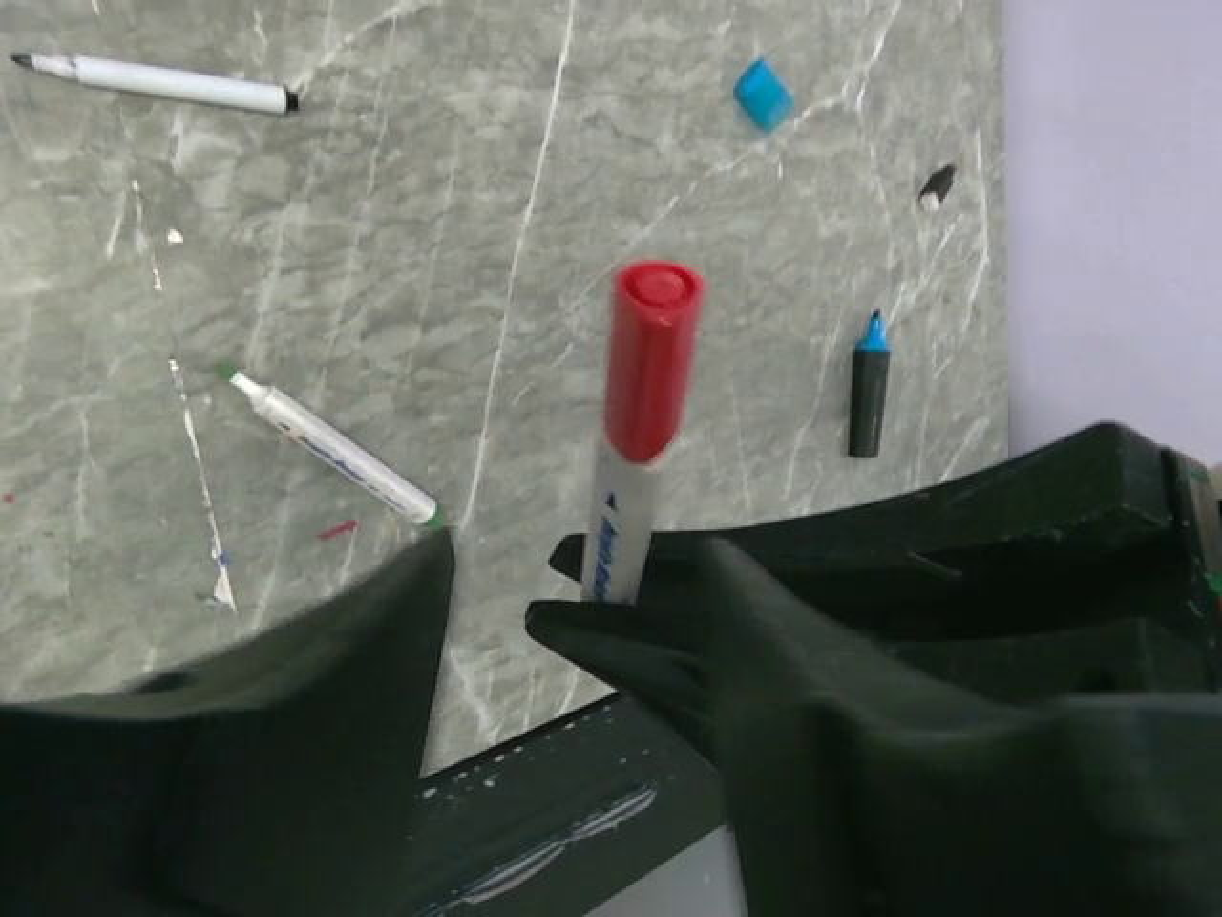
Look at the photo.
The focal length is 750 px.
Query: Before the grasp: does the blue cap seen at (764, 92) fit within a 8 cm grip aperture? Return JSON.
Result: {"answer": true}
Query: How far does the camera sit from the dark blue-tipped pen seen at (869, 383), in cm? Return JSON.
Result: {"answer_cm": 49.9}
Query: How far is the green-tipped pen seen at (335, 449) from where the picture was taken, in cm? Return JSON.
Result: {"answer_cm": 31.5}
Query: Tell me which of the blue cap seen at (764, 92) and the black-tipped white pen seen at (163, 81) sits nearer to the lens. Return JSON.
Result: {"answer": "black-tipped white pen"}
